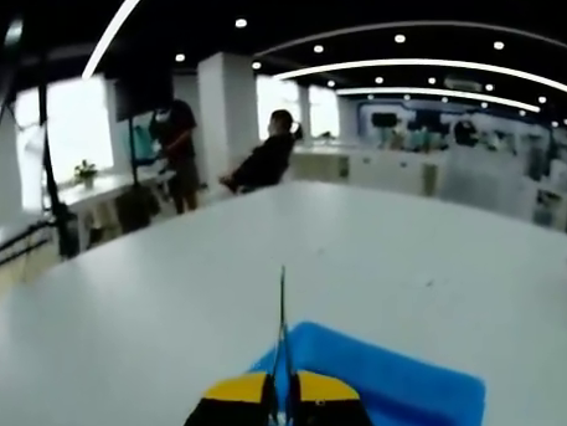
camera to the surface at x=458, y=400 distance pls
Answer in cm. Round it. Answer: 13 cm
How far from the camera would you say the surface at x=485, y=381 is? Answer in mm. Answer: 162 mm
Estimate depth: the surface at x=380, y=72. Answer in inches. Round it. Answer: 193 in
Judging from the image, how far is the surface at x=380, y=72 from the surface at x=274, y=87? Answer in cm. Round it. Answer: 232 cm
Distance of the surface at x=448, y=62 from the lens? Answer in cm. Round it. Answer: 330 cm
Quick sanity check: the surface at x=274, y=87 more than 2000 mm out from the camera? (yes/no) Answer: Yes
